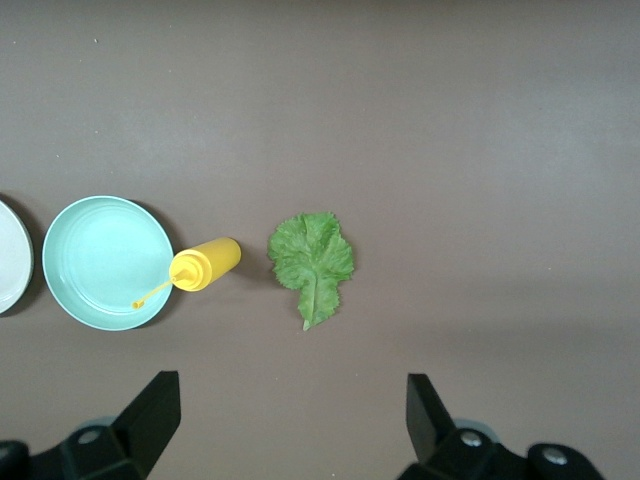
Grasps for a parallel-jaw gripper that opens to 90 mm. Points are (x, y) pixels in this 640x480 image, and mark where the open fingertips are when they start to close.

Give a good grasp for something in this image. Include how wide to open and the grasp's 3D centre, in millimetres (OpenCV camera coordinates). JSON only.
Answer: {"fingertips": [[183, 241], [211, 293]], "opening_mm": 68, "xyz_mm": [-144, 30, 445]}

